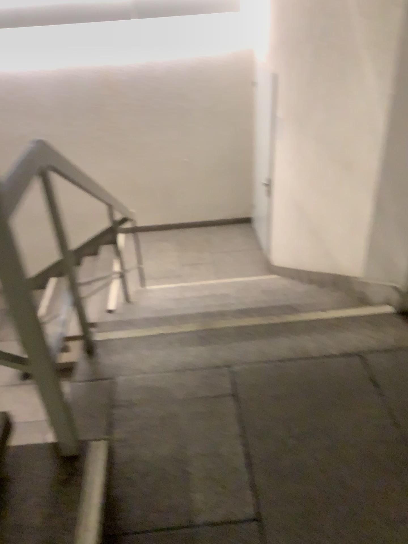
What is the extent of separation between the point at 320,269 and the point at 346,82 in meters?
1.40

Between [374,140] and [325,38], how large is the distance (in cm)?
144

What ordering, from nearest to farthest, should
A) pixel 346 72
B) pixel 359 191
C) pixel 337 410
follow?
pixel 337 410 → pixel 359 191 → pixel 346 72

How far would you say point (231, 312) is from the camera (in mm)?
2490

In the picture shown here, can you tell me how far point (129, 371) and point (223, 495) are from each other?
0.70 m

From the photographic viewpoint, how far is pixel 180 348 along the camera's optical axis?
81.3 inches

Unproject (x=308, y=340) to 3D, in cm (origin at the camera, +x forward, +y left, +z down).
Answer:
(206, -47, 33)

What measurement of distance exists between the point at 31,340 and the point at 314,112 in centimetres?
320

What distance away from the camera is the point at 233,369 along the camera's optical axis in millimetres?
1928

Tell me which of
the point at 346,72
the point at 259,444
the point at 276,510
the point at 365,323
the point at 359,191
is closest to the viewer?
the point at 276,510

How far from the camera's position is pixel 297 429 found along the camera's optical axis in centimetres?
165

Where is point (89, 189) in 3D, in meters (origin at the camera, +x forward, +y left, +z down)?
(2.08, 0.52, -0.35)

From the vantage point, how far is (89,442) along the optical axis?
1450 millimetres

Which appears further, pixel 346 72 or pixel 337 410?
pixel 346 72

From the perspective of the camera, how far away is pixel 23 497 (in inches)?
50.1

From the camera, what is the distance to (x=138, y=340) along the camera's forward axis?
217 centimetres

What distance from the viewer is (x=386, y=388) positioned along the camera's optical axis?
1.80m

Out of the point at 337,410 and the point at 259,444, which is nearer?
the point at 259,444

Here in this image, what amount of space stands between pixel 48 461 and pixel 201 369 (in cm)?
74

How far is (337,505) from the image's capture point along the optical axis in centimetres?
140

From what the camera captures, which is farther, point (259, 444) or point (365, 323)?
point (365, 323)

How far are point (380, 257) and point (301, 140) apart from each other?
1947mm

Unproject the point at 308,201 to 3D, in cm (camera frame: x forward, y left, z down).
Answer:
(389, -90, -55)
